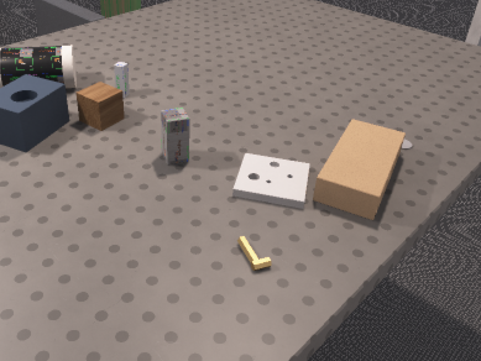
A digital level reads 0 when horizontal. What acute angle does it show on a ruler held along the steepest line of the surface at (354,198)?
90 degrees
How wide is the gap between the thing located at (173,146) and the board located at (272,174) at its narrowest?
0.07 m
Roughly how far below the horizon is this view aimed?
37 degrees
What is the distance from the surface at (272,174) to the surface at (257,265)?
0.14 m
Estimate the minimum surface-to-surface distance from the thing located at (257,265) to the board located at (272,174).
0.07 m
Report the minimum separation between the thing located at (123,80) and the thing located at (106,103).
0.04 m
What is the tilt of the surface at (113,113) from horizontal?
90 degrees
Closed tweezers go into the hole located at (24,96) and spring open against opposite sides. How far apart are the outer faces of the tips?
0.03 m
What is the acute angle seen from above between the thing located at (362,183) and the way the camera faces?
22 degrees
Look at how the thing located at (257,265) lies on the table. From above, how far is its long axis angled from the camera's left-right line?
66 degrees
